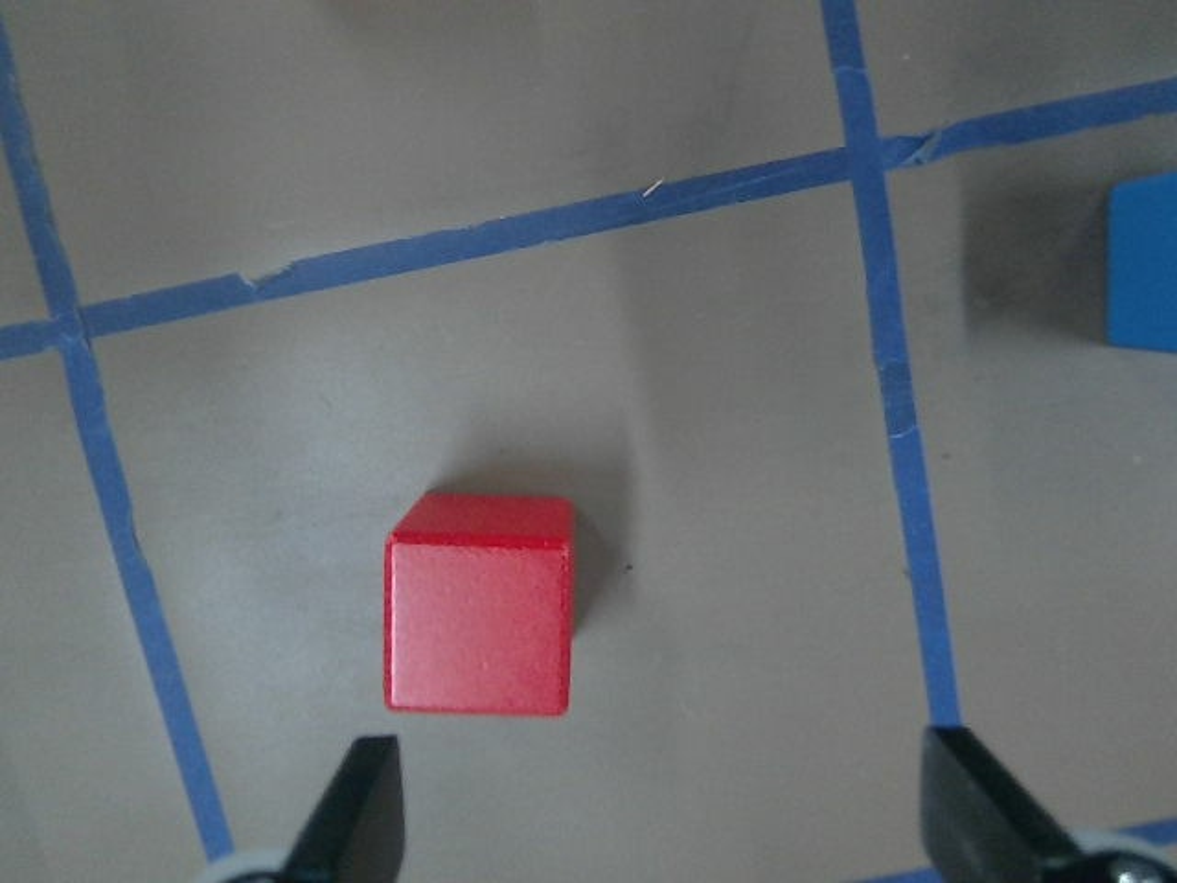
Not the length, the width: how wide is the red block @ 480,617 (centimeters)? I'd put it at 5 centimeters.
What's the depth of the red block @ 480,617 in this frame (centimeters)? Approximately 23 centimeters.
